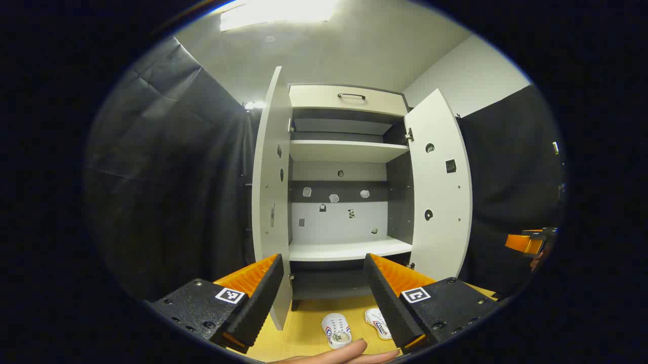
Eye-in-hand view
> Would you say the spot at (398,140) is behind the spot at (316,227), depth-wise, from the camera's view? Format: JSON
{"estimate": false}
> How far into the scene is the open shoe cabinet at pixel (349,249), counting from the camera? Measure in m. Format: JSON
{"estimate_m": 0.555}
> the depth at the drawer at pixel (349,98)? Measure in m. Format: JSON
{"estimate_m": 0.582}
> whether the spot at (412,248) is farther from the viewer than the spot at (404,271)
Format: JSON
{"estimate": true}
